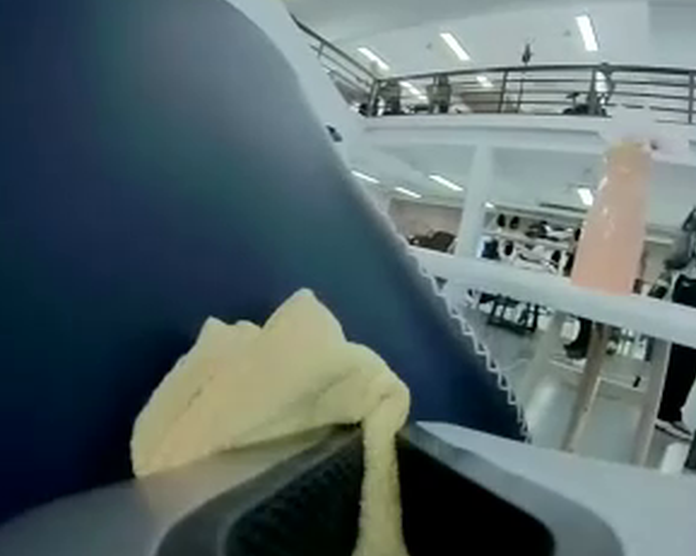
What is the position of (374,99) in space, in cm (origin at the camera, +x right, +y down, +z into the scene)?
(48.8, -350.3, 661.0)

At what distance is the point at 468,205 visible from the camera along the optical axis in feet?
16.922

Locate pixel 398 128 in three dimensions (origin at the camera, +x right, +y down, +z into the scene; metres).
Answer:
(0.870, -2.628, 6.001)

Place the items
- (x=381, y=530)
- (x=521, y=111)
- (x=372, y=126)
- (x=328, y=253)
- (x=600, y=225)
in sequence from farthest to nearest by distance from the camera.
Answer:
(x=372, y=126)
(x=521, y=111)
(x=600, y=225)
(x=328, y=253)
(x=381, y=530)

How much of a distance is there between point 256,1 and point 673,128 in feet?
12.082

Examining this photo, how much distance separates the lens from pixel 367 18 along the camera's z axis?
698.0 centimetres

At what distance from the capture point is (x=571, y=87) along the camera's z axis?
455.5cm

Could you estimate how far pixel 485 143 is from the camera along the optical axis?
16.492 ft

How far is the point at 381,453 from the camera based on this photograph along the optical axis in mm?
106

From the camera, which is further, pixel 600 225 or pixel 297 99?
pixel 600 225

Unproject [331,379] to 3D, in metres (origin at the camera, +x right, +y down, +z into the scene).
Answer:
(-0.005, 0.031, 0.111)

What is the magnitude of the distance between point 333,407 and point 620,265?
278 mm

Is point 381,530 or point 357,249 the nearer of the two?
point 381,530

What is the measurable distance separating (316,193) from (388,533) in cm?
12.1

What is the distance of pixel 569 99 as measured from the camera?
4492 mm

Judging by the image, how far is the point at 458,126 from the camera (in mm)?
5270

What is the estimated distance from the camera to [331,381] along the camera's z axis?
4.37 inches

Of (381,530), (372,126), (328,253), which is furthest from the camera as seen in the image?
(372,126)

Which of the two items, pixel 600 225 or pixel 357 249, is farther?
pixel 600 225

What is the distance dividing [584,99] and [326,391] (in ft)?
20.092

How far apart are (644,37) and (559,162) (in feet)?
10.513

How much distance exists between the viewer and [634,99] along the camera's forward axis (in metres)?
3.870

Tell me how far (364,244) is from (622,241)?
0.247m
